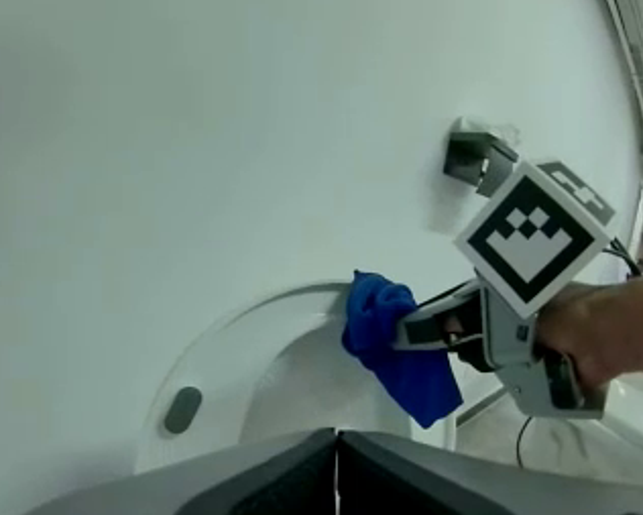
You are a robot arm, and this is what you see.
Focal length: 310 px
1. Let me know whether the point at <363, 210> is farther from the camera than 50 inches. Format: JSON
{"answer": false}
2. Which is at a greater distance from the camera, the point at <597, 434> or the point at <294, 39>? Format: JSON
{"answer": "point at <597, 434>"}
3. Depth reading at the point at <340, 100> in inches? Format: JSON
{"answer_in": 19.6}
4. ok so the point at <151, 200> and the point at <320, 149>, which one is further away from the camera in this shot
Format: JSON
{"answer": "point at <320, 149>"}
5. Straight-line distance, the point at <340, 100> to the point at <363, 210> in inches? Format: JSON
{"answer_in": 7.9}
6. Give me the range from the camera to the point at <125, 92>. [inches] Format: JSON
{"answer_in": 13.1}
